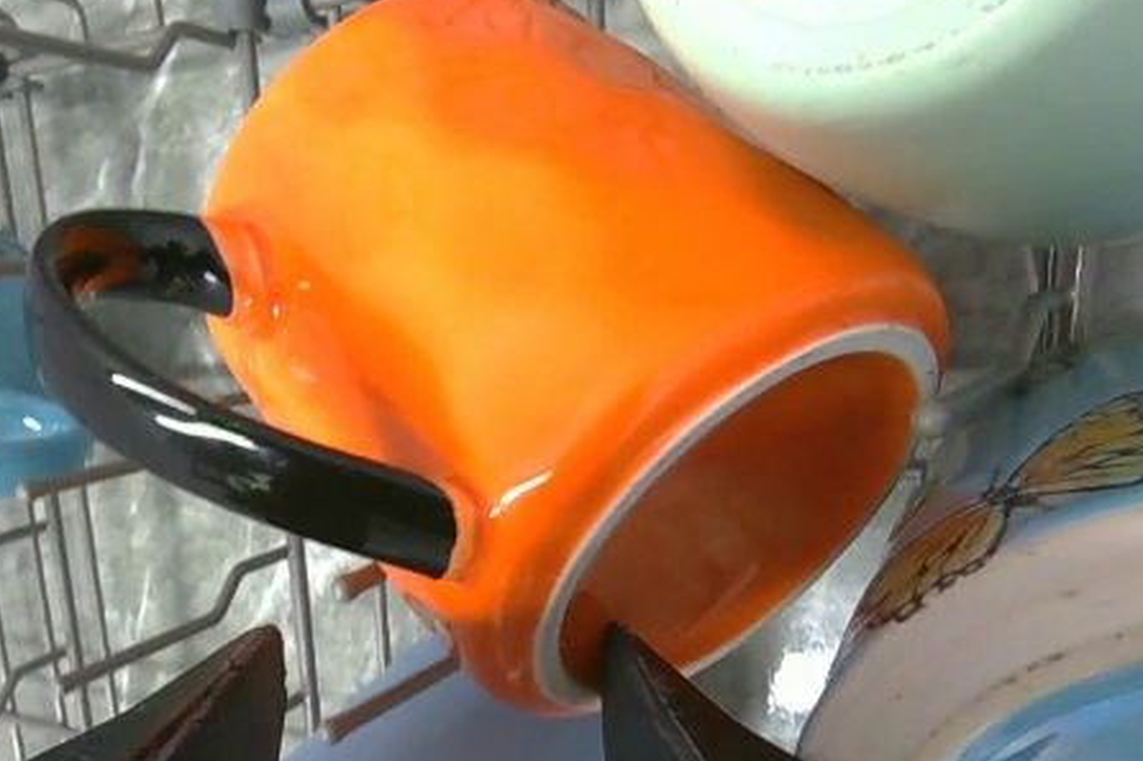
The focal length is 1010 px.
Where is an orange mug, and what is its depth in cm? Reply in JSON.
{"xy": [531, 308], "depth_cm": 11.7}
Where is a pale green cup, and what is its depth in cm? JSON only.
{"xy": [916, 55], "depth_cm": 8.4}
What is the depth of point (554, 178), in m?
0.12
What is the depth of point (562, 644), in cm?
13.4
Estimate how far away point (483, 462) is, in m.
0.12
